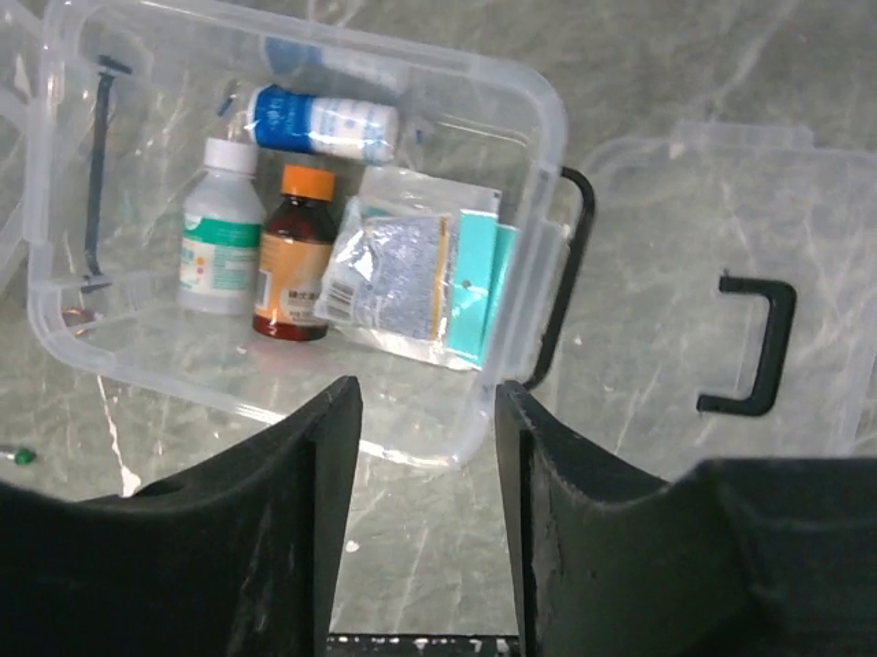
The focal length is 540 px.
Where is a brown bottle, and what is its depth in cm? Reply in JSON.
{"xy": [299, 233], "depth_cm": 29.9}
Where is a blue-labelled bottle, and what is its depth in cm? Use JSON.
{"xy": [272, 117], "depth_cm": 29.5}
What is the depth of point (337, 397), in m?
0.13
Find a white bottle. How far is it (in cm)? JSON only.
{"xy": [224, 208], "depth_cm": 30.2}
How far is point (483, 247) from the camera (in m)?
0.28
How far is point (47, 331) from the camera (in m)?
0.25
